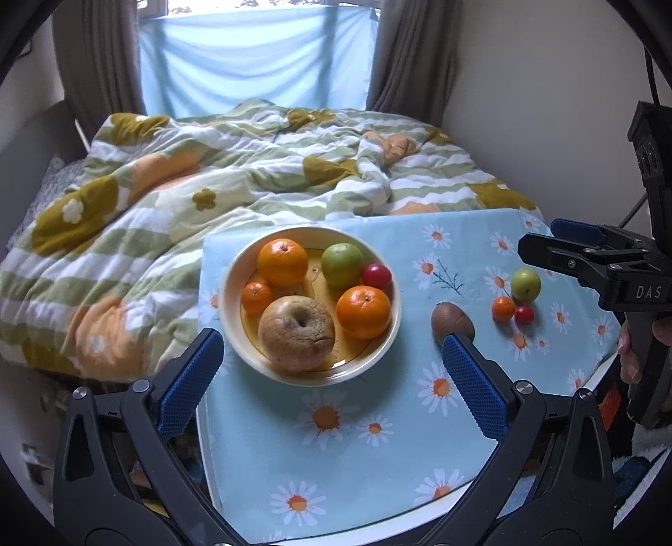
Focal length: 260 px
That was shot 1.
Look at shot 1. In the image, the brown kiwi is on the right.
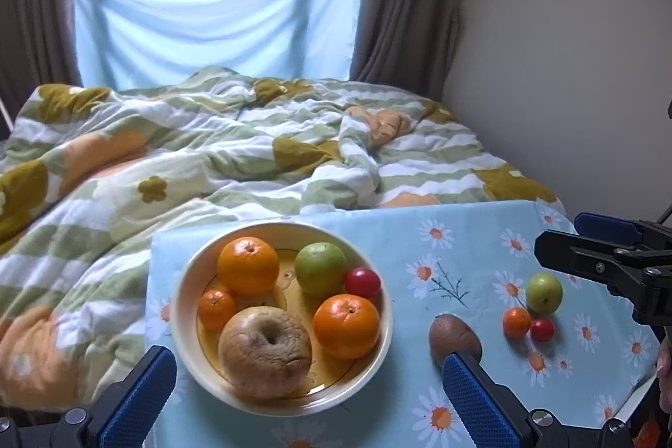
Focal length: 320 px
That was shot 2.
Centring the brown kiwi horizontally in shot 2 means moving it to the left.
